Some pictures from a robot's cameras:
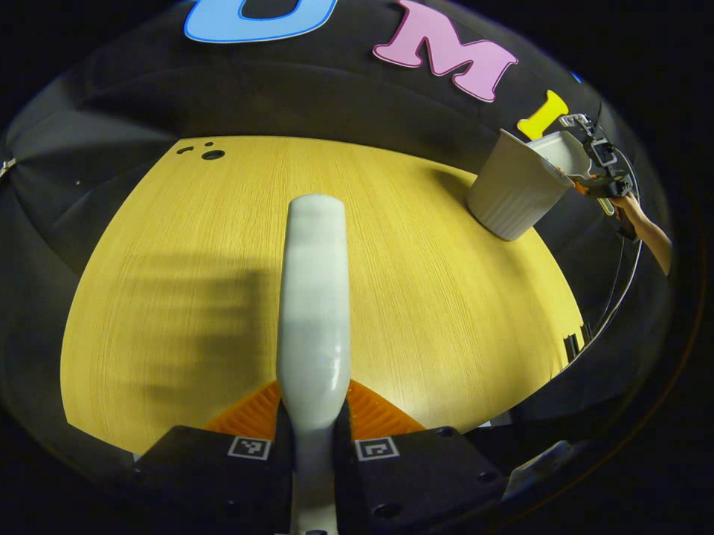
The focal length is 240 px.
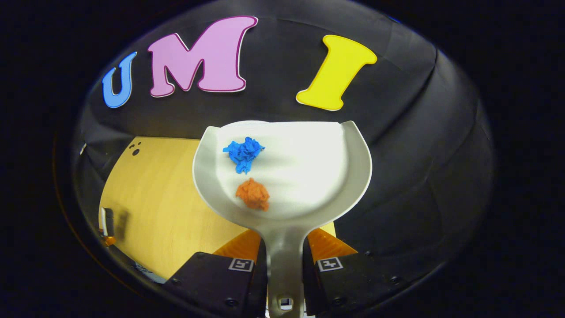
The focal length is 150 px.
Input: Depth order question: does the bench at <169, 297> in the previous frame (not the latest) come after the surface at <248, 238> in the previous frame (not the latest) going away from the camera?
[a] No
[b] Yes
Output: a
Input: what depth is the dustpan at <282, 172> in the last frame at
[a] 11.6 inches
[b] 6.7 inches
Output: b
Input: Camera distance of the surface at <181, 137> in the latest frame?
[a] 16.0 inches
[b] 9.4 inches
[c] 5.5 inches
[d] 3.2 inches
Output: a
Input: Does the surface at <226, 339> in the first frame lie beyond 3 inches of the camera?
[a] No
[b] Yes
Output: b
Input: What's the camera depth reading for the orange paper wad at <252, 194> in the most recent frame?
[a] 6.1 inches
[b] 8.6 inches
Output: a
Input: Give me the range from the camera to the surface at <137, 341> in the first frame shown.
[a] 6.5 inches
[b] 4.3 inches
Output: a
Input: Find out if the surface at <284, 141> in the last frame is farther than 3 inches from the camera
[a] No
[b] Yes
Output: b
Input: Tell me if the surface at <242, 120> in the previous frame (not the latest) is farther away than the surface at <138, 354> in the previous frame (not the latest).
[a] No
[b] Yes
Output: b
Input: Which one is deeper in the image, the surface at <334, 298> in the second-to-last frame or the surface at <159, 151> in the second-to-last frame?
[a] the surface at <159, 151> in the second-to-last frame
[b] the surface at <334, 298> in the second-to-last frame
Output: a
